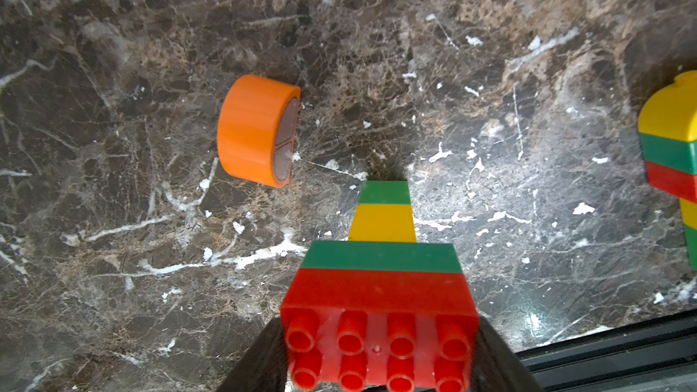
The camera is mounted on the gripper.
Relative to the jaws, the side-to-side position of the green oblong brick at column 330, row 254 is 19 mm to the left.
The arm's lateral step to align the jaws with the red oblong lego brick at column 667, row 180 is 180 mm to the right.
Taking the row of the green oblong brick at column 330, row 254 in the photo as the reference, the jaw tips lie below it.
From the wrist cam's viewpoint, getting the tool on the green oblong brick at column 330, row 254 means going up.
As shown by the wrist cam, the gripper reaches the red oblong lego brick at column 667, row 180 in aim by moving up.
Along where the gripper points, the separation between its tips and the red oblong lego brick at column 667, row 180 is 84 mm.
